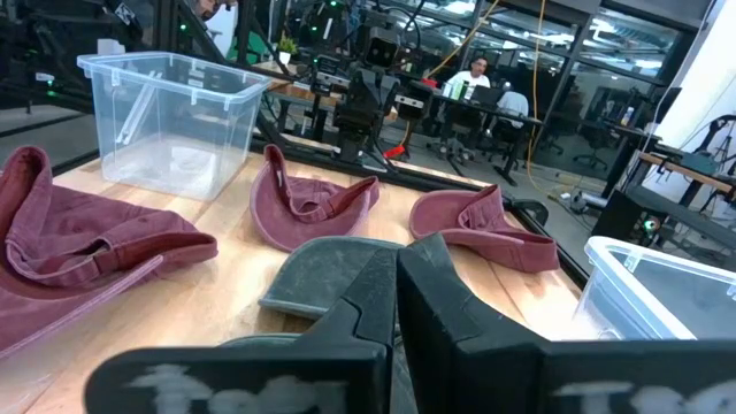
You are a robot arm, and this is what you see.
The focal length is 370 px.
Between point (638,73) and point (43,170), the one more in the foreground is point (43,170).
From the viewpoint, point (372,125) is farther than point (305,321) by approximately 37.7 centimetres.
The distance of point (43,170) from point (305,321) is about 27.7 centimetres.
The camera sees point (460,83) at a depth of 431.4 centimetres.
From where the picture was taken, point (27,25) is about 65.8 centimetres away.
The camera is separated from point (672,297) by 36.7 centimetres.
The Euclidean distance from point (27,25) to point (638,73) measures 541.0 centimetres.
